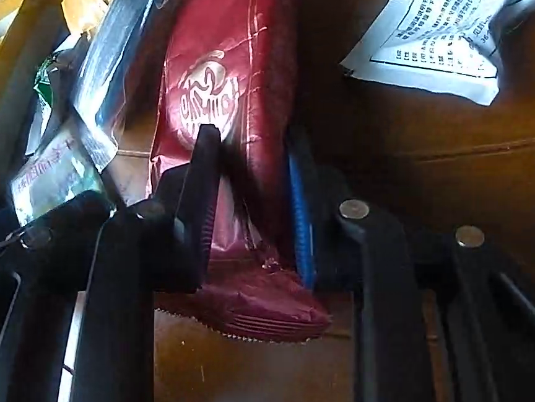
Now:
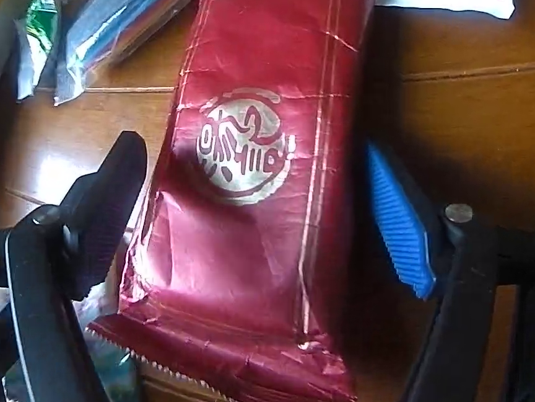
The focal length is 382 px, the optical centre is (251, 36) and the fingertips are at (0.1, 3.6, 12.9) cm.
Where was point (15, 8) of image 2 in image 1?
[31, 64]
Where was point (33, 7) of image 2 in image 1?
[40, 73]
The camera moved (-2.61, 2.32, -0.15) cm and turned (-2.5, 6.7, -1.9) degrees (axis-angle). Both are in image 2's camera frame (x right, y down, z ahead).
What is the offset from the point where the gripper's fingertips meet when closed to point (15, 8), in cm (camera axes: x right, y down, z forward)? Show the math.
Same point in image 1: (31, 64)
Lens distortion: too large to triangulate
Depth by eye ≈ 24.0 cm
Right of the camera ≈ -17.3 cm
Down from the camera ≈ -2.0 cm
Offset = (right, down, depth) - fingertips = (-17.3, -2.0, 24.0) - (0.1, 3.6, 12.9) = (-17.4, -5.6, 11.1) cm
Would the fingertips close on that exact spot? no
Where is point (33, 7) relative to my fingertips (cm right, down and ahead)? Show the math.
Same point in image 1: (40, 73)
Lens distortion: significant, but it mostly cancels in the depth
Without the rotation = (40, 73) rotated by (2.5, -6.7, 1.9) degrees = (-23, 50)
Parallax in x = -23 - 33 = -56 px
Pixels from centre = -23 - 251 = -274 px
Depth = (focal length * move right - pixels from centre * move ahead) / parallax = (382 * (-2.61) - (-274) * (-0.15)) / (-56) = (-997.02 - 41.1) / (-56) = -1038.12 / (-56) = 18.5 cm
Right of the camera ≈ -12.0 cm
Down from the camera ≈ -1.6 cm
Offset = (right, down, depth) - fingertips = (-12.0, -1.6, 18.5) - (0.1, 3.6, 12.9) = (-12.1, -5.2, 5.6) cm
Would the fingertips close on that exact spot? no
